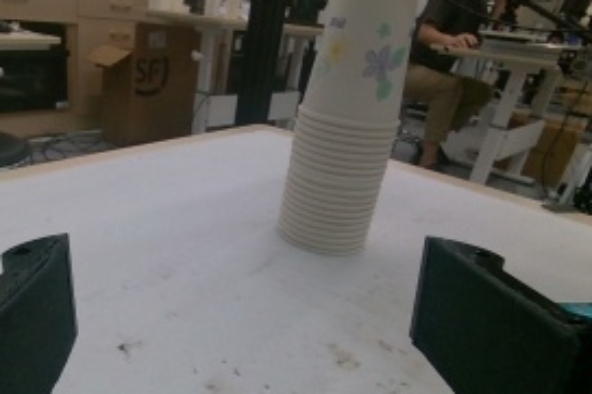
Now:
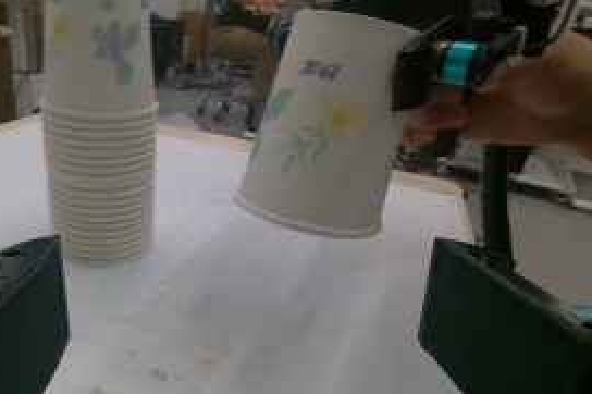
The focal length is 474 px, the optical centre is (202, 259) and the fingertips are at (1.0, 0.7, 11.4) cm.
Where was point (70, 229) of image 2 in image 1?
[303, 219]
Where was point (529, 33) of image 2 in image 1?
out of view
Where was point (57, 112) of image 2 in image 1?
[317, 117]
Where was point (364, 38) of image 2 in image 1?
out of view
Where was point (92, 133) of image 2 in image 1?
[344, 138]
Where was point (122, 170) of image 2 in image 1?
[361, 173]
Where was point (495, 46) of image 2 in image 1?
out of view
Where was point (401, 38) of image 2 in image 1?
out of view
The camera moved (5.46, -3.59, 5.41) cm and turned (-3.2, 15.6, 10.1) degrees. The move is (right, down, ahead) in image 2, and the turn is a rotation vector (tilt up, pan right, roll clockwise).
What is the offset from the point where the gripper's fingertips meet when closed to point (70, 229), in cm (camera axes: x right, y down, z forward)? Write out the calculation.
In image 1: (303, 219)
Lens distortion: small
With the camera's turn undone = (303, 219) rotated by (3.2, -15.6, -10.1) degrees = (162, 187)
Shift in x = 162 - 70 = 92 px
Pixels from centre = 162 - 202 = -40 px
Depth = (focal length × move right - pixels from centre × move ahead) / shift = (474 × 5.46 - (-40) × 5.41) / 92 = (2588.04 - (-216.4)) / 92 = 2804.44 / 92 = 30.5 cm
Right of the camera = (x - centre x) × depth / focal length = (70 - 202) × 30.5 / 474 = -8.5 cm
Down from the camera = (y - centre y) × depth / focal length = (229 - 259) × 30.5 / 474 = -1.9 cm
Offset = (right, down, depth) - fingertips = (-8.5, -1.9, 30.5) - (1.0, 0.7, 11.4) = (-9.5, -2.6, 19.1) cm
If I closed now, would that point be between the fingertips? no
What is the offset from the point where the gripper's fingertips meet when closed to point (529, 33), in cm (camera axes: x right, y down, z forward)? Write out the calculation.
In image 1: out of view, so can't triangulate
Depth ≈ 18.5 cm
Right of the camera ≈ 12.9 cm
Down from the camera ≈ -8.9 cm
Offset = (right, down, depth) - fingertips = (12.9, -8.9, 18.5) - (1.0, 0.7, 11.4) = (11.9, -9.6, 7.1) cm
If I closed now, would that point be between the fingertips? no
